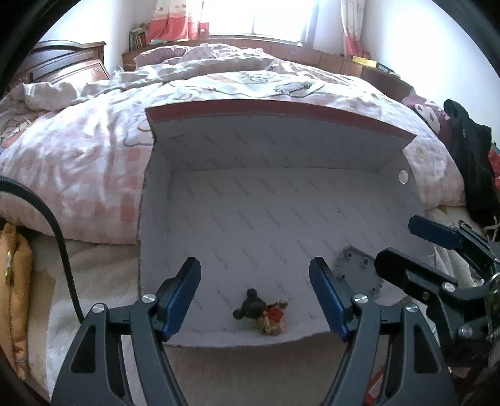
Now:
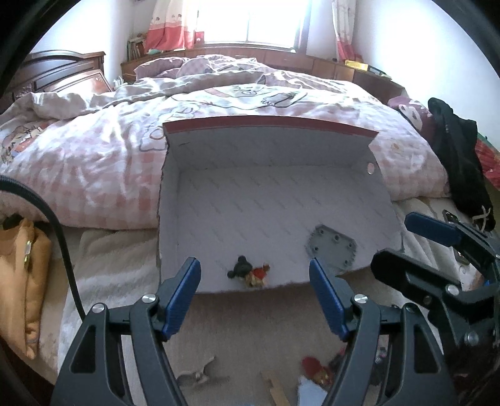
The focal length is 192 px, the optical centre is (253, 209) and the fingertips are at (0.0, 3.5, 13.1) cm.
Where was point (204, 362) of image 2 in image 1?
out of view
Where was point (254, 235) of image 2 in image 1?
[268, 260]
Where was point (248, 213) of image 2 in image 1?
[260, 230]
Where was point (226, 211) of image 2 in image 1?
[230, 227]
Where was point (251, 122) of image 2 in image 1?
[263, 110]
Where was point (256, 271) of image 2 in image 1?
[271, 310]
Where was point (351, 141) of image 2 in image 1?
[385, 142]
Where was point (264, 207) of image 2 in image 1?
[280, 221]
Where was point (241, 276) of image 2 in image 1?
[252, 317]
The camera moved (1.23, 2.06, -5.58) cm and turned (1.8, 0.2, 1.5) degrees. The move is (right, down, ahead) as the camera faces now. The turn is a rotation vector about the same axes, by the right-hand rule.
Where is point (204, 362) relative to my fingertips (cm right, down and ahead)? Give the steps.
Same point in image 1: out of view, so can't triangulate
Depth ≈ 13.6 cm
Right of the camera ≈ -4.7 cm
Down from the camera ≈ 14.7 cm
From the fingertips = (right, down, depth) − fingertips = (-4.7, 14.7, 13.6) − (0.0, 3.5, 13.1) = (-4.7, 11.2, 0.5) cm
Would closing now pinch that exact spot? no
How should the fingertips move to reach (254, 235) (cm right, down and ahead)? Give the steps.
Same point in image 1: (268, 260)
Lens distortion: small
Corrected for the turn = (268, 260) rotated by (-1.8, -0.2, -1.5) degrees = (269, 266)
Parallax in y = 266 − 235 = 31 px
Pixels from centre = 266 − 209 = 57 px
Depth = (focal length × move down − pixels from centre × move ahead) / parallax = (192 × 2.06 − 57 × (-5.58)) / 31 = (395.52 − (-318.06)) / 31 = 713.58 / 31 = 23.0 cm
Right of the camera = (x − centre x) × depth / focal length = (254 − 253) × 23.0 / 192 = 0.1 cm
Down from the camera = (y − centre y) × depth / focal length = (235 − 209) × 23.0 / 192 = 3.1 cm
From the fingertips = (right, down, depth) − fingertips = (0.1, 3.1, 23.0) − (0.0, 3.5, 13.1) = (0.1, -0.4, 9.9) cm
Would closing now pinch that exact spot? no
